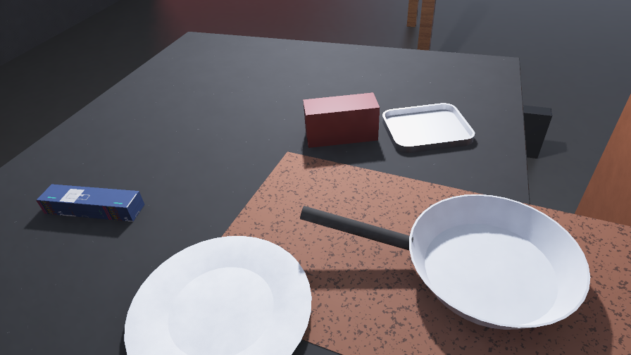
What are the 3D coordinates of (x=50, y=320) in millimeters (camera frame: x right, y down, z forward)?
(-381, 205, 616)

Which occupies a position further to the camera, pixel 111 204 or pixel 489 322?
pixel 111 204

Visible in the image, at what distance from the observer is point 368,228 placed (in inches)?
25.30

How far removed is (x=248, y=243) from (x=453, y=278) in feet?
1.044

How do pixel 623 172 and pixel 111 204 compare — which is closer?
pixel 111 204

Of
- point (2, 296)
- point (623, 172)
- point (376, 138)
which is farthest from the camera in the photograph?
point (623, 172)

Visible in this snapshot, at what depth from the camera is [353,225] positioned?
645 millimetres

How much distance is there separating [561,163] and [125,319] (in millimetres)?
2274

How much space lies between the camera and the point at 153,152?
0.922 m

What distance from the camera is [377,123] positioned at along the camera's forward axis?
88.4 centimetres

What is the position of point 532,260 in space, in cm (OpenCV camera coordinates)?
(32.6, 12.4, 64.5)

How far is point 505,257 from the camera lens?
65.2 cm

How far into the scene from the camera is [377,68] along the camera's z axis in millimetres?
1168

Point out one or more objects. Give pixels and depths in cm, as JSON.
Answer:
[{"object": "box", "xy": [91, 202], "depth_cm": 75.5}, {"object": "pan", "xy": [487, 259], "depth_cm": 65.1}, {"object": "block", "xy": [341, 120], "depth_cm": 86.9}, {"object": "plate", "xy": [221, 301], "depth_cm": 61.8}]

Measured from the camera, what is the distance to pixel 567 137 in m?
2.415

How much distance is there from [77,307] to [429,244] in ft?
1.771

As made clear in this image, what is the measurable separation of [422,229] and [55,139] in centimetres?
84.2

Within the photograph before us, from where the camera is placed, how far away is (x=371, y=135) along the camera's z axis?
0.902 metres
